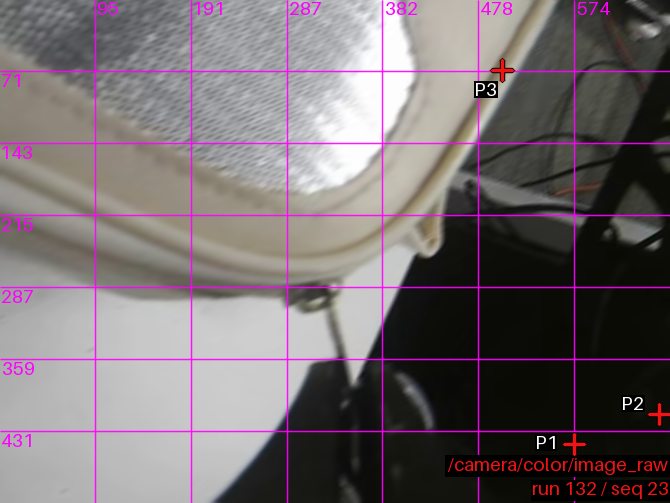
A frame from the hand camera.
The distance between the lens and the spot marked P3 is 12.1 centimeters.
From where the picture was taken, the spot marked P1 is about 42.5 centimeters away.
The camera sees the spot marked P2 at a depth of 37.7 centimeters.
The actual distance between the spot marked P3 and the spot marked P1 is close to 37.5 centimeters.
